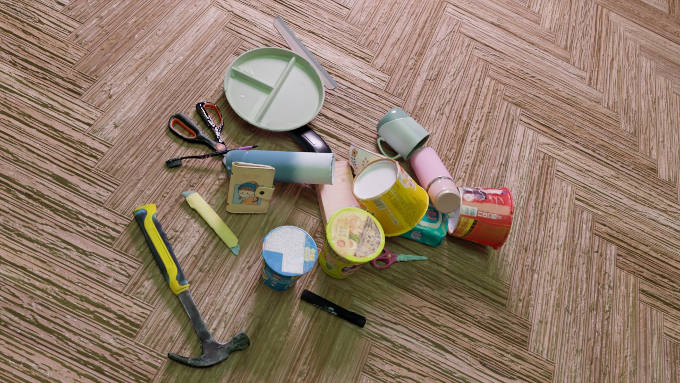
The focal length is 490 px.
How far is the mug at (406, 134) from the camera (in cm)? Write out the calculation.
Edge pixels: (379, 120), (414, 151)
Real size across the view ≈ 11.2 cm
Apparent size = √((414 - 379)² + (151 - 120)²) = 47 px
Depth = focal length × real size / apparent size = 490 × 11.2 / 47 = 116.8 cm
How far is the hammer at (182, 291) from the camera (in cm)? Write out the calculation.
Edge pixels: (133, 211), (233, 352)
Real size across the view ≈ 30.6 cm
Apparent size = √((233 - 133)² + (352 - 211)²) = 173 px
Depth = focal length × real size / apparent size = 490 × 30.6 / 173 = 86.7 cm
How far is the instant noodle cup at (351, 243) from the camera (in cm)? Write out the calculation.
Edge pixels: (346, 207), (346, 277)
Real size across the view ≈ 13.4 cm
Apparent size = 277 - 207 = 70 px
Depth = focal length × real size / apparent size = 490 × 13.4 / 70 = 93.8 cm
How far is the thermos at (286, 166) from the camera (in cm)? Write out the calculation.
Edge pixels: (223, 161), (335, 166)
Real size across the view ≈ 22.4 cm
Apparent size = √((335 - 223)² + (166 - 161)²) = 112 px
Depth = focal length × real size / apparent size = 490 × 22.4 / 112 = 98.0 cm
